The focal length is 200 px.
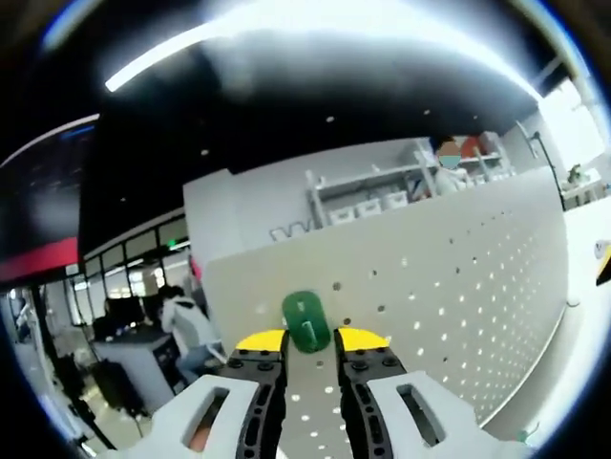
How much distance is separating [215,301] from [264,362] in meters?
0.065

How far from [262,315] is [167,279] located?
3848 millimetres

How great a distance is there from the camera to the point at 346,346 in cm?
8.8

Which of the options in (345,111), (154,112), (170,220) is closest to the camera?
(154,112)

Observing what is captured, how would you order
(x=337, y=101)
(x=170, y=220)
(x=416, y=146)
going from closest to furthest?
1. (x=337, y=101)
2. (x=416, y=146)
3. (x=170, y=220)

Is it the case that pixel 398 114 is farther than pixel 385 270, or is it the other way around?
pixel 398 114

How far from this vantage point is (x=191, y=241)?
2.376 meters

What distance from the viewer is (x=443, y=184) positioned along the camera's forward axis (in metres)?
1.151

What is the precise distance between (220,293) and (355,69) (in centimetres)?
218.1

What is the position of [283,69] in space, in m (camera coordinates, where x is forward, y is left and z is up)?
(1.327, 0.221, 1.426)

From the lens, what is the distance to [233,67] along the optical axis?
115.3cm

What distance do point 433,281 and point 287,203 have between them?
265.2cm

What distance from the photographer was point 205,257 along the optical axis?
2.359 meters

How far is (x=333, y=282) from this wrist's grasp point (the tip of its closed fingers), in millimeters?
27

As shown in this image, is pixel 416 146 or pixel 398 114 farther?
pixel 416 146

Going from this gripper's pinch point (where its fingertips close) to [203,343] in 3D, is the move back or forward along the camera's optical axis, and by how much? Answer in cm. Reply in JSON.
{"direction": "forward", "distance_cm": 123.5}

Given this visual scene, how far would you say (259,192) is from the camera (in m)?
2.726

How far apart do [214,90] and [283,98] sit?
0.692m

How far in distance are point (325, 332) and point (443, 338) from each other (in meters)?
0.106

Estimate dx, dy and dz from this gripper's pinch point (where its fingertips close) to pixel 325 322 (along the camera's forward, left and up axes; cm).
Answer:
(-0.4, -1.3, -0.6)

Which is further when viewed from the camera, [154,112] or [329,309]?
[154,112]

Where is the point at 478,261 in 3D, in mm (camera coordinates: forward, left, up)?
(136, -156, -25)

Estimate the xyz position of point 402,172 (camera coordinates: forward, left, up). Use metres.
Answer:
(2.287, -1.185, 0.770)

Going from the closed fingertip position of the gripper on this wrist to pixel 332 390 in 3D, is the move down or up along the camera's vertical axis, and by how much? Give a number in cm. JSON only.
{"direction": "down", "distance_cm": 6.5}

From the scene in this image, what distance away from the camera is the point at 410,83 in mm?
1694

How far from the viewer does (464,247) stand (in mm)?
137

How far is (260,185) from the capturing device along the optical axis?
8.989 ft
